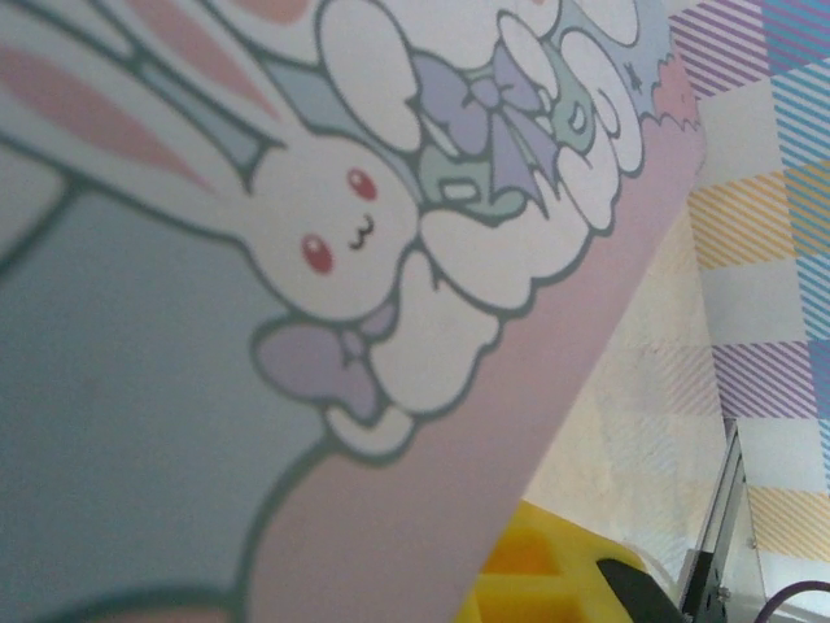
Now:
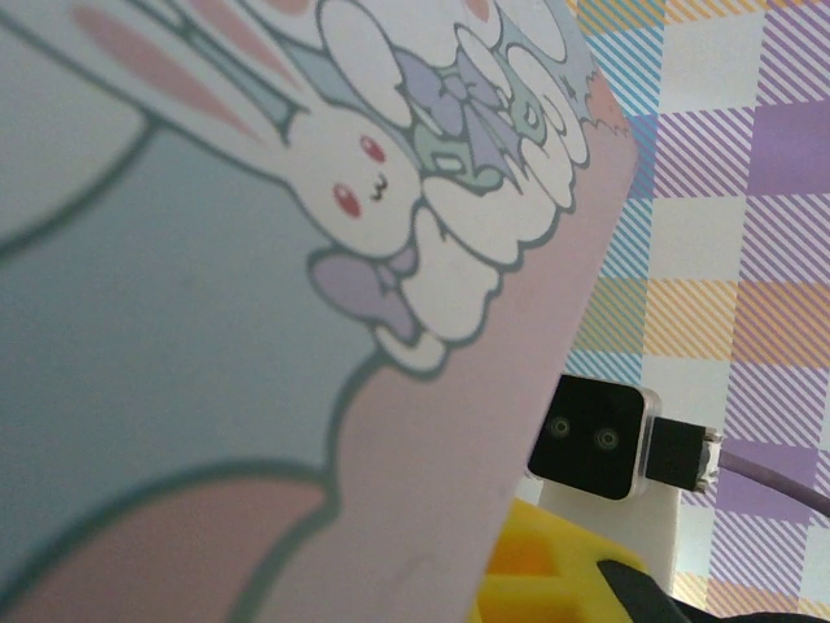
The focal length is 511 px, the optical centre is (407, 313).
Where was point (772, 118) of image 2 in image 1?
out of view
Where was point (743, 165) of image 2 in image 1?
out of view
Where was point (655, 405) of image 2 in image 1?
out of view
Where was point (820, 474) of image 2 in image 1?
out of view
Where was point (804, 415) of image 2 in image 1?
out of view
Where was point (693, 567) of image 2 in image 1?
out of view
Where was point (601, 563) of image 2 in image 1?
on the gripper
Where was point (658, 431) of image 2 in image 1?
out of view
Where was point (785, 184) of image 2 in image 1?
out of view
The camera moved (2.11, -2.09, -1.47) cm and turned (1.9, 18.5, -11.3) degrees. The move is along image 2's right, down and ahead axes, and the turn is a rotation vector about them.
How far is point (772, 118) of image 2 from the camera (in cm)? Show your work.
Same point in image 1: out of view, so can't triangulate
Estimated depth ~ 50.3 cm
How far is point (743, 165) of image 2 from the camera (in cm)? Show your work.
Same point in image 1: out of view, so can't triangulate
Estimated depth ~ 51.8 cm
